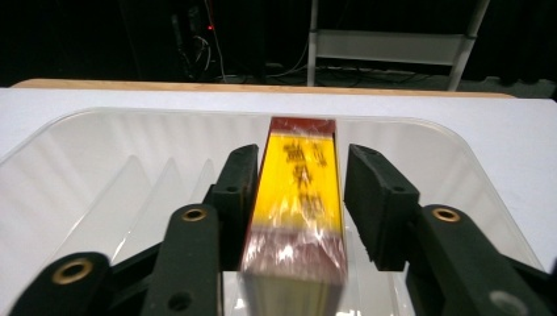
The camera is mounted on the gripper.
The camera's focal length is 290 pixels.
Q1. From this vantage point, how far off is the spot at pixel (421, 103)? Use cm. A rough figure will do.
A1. About 35 centimetres.

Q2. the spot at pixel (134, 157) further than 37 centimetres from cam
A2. No.

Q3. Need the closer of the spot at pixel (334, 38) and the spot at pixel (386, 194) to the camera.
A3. The spot at pixel (386, 194).

